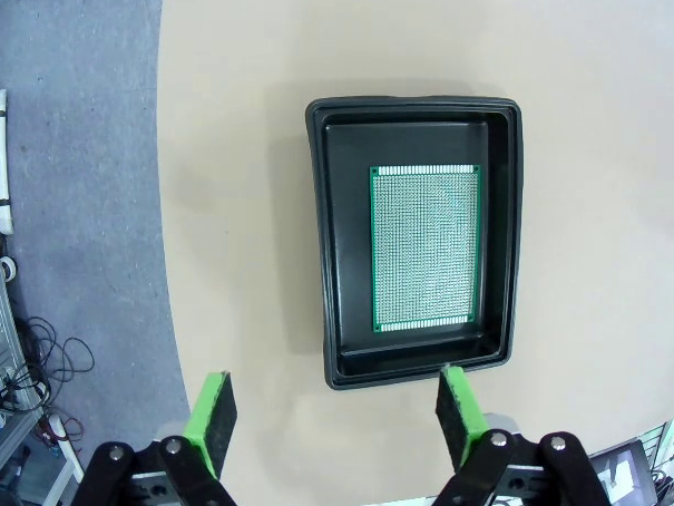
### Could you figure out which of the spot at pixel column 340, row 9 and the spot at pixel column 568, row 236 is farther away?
The spot at pixel column 568, row 236

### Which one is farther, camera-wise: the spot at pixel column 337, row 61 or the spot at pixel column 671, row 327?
The spot at pixel column 671, row 327

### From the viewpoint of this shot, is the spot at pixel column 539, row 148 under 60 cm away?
Yes

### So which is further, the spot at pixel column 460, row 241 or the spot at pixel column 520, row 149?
The spot at pixel column 460, row 241

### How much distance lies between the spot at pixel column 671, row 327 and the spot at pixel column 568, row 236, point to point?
Roughly 21.9 cm

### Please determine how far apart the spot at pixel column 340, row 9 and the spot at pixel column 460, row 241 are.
Roughly 18.3 cm

